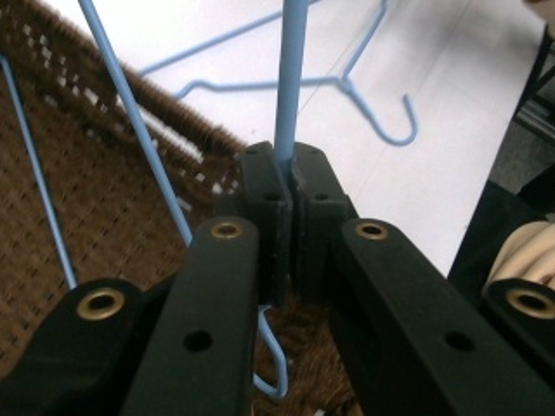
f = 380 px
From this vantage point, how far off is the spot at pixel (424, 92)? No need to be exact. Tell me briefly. 428 mm or so.
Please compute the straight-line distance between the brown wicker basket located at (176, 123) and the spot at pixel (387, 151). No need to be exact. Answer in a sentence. My estimate is 234 mm.
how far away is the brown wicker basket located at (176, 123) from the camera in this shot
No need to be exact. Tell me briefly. 231 mm from the camera.
